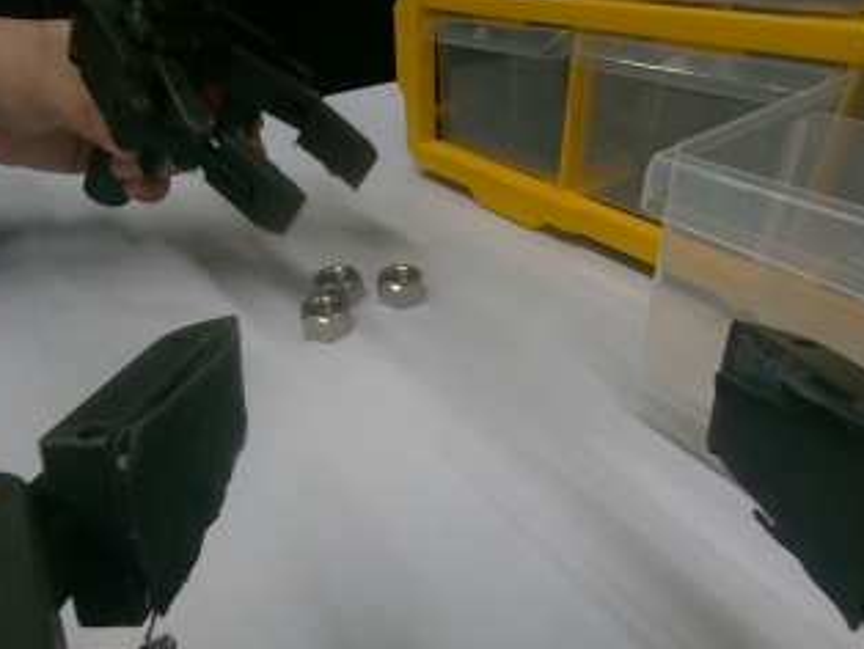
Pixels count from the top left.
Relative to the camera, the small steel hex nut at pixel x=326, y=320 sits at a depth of 26 cm.
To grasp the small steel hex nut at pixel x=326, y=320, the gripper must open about 2 cm.
